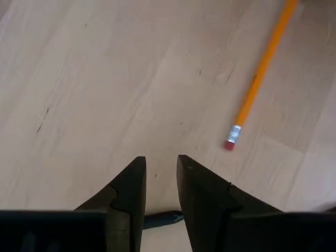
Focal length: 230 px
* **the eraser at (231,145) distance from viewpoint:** 7.3 in
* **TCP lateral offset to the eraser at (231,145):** 2.7 in right
